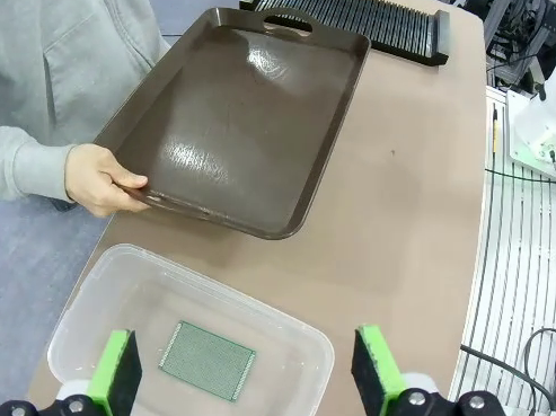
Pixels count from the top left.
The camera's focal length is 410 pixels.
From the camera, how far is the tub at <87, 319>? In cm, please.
48.8 cm
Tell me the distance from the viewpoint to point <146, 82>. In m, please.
0.571 m
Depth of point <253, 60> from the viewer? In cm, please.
62.5 cm
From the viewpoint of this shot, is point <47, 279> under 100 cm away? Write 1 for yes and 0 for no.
0
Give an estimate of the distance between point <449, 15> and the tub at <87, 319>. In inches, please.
38.6 in
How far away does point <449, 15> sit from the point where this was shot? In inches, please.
33.6 in
